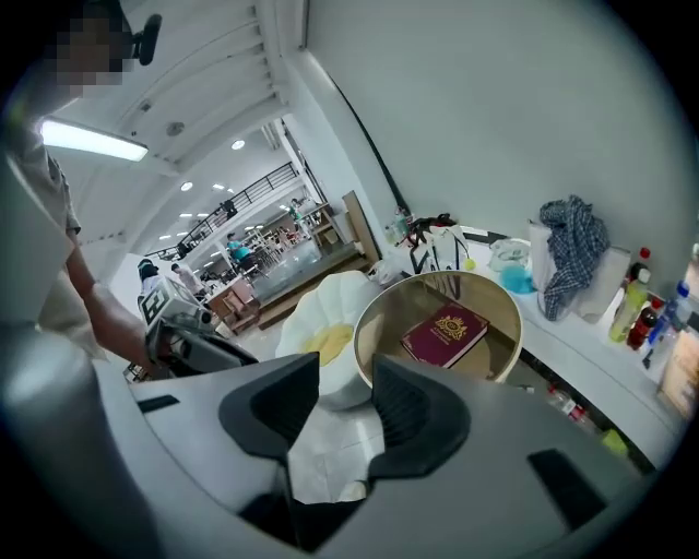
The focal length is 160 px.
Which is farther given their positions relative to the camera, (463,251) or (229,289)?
(229,289)

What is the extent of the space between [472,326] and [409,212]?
1246 mm

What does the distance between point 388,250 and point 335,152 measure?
1138mm

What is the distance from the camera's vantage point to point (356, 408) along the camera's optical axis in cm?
77.2

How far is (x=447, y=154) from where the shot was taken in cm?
67.1

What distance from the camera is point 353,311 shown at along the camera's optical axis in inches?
43.21

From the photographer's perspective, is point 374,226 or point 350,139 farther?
point 374,226

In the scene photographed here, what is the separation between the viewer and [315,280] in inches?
96.38

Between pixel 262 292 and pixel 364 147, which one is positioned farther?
pixel 262 292

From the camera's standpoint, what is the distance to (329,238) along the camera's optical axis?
3.46 m

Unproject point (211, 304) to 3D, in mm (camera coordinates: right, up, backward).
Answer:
(-2123, -472, -2130)

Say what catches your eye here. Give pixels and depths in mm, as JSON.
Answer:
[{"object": "book", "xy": [446, 333], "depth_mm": 422}]

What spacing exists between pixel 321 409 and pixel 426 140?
1.69 m

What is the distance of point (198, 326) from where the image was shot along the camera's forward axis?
0.617 ft

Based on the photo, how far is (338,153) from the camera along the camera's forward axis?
55.98 inches

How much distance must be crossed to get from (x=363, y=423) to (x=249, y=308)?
239.6cm

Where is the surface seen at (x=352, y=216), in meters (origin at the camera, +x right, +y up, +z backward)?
(0.058, 0.812, -2.289)

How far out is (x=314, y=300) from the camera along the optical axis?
130.6cm
